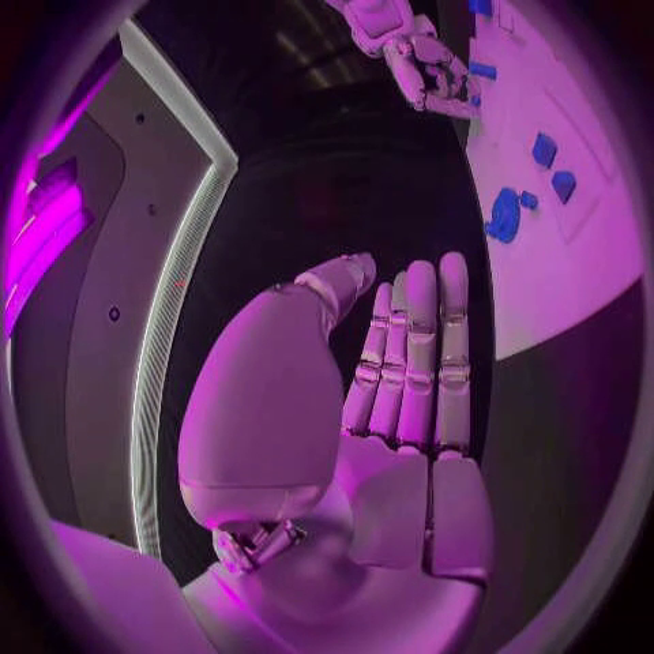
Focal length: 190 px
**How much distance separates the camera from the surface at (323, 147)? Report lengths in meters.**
1.07

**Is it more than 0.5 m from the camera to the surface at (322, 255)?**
yes

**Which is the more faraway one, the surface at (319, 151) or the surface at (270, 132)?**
surface at (270, 132)

